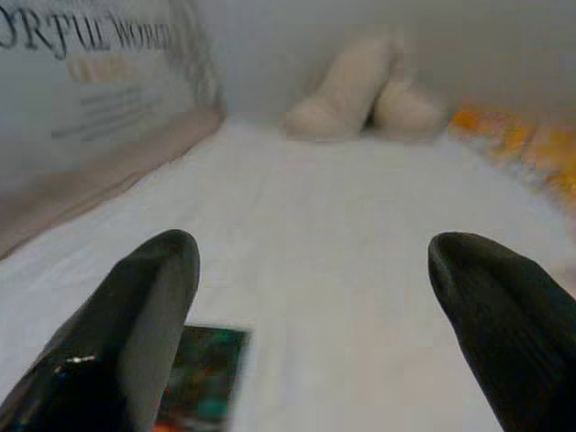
the spot at (395, 209) z distance from camera (centimetres) ... 59.0
the spot at (447, 289) depth value (centimetres) ... 9.3
d_depth(the spot at (138, 131), the spot at (30, 49)) (centimetres) ... 27.8
camera range to the spot at (389, 322) (centimetres) ... 35.8
the spot at (374, 151) camera distance (centimetres) ... 86.4
the spot at (427, 166) z distance from camera (centimetres) ... 79.2
